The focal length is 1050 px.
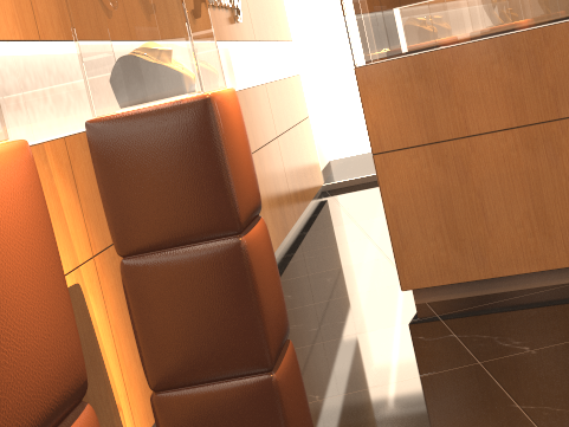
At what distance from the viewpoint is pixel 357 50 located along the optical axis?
602cm

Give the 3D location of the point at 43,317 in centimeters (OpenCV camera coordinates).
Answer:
(-40, 17, 174)

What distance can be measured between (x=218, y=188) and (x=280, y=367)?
69 cm

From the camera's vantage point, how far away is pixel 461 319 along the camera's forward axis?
5.70m

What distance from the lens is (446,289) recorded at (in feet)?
20.3

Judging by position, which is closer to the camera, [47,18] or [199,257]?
[199,257]

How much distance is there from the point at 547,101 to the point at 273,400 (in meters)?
2.88

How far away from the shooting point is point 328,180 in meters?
12.7

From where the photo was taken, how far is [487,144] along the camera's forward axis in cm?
589

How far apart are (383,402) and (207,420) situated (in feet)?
4.03

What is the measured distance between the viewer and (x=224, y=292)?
357cm

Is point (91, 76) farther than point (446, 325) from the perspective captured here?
No

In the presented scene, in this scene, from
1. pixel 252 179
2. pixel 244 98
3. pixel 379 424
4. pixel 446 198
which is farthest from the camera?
pixel 244 98

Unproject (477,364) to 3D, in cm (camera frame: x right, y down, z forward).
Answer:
(90, 70, 488)

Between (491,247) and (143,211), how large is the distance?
2959 mm

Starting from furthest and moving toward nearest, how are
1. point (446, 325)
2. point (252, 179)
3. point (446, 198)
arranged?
1. point (446, 198)
2. point (446, 325)
3. point (252, 179)

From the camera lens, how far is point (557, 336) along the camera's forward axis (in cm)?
503

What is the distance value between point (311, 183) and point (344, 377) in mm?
6535

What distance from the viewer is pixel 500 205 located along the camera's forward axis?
5936mm

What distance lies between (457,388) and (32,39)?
7.66ft

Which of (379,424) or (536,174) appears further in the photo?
(536,174)

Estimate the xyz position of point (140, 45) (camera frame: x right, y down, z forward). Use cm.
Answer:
(-48, -56, 351)

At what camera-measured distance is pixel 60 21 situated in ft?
15.0
